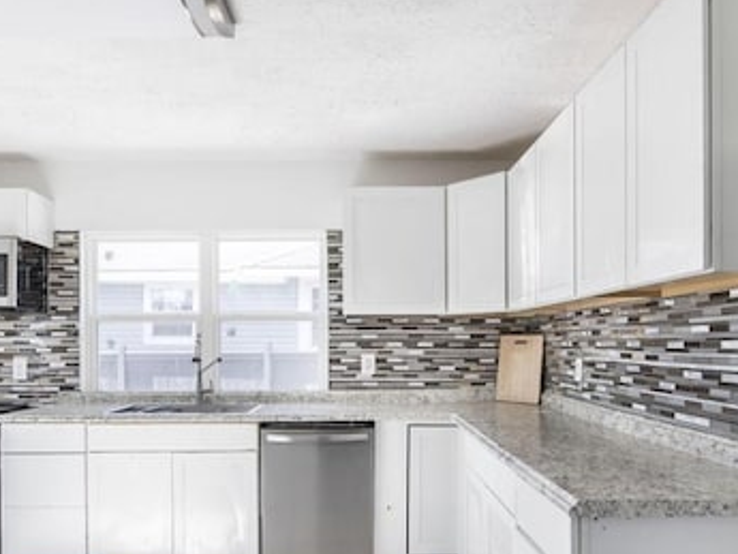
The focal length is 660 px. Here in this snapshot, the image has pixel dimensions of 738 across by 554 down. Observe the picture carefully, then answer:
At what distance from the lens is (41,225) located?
12.6 feet

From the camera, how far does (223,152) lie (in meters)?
3.86

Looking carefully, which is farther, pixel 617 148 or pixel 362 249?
pixel 362 249

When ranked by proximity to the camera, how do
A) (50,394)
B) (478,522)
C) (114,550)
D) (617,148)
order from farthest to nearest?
(50,394) → (114,550) → (478,522) → (617,148)

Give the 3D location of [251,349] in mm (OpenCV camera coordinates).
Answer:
(-724, 457, 4007)

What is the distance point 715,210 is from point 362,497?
7.72 ft

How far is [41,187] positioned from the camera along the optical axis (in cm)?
402

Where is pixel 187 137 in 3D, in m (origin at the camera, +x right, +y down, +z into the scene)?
(-0.97, -0.73, 3.60)

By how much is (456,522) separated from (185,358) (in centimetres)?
189

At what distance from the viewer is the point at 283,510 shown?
3.27 m

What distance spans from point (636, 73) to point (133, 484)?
2.91 meters

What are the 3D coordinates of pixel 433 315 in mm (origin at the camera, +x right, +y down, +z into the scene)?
(375, 238, 3861)

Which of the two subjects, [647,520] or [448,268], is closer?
[647,520]

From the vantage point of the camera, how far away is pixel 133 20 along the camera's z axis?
2.24m

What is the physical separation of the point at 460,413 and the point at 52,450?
6.92 feet

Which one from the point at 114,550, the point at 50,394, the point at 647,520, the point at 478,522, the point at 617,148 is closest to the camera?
the point at 647,520

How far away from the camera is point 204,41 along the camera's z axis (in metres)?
2.50

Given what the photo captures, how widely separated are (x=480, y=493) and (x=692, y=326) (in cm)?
103

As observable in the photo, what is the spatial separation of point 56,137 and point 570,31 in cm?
265

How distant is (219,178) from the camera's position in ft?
13.3

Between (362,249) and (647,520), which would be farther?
(362,249)

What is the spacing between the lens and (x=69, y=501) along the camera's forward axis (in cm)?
330

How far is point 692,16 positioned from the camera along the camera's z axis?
5.16ft
